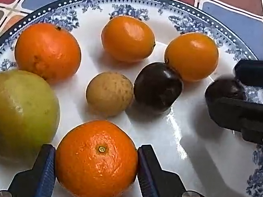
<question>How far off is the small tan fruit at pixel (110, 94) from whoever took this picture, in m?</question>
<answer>Around 0.135 m.</answer>
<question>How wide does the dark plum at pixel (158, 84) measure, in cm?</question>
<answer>Around 2.6 cm.</answer>
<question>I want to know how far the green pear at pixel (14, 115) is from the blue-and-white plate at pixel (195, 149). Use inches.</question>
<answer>Around 4.1 in.</answer>
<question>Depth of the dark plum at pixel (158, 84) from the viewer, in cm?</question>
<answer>Around 13.5 cm.</answer>
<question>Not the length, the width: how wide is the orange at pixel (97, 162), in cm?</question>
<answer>Around 3.7 cm.</answer>
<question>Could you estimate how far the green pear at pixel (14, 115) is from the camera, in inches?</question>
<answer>Around 4.3 in.</answer>
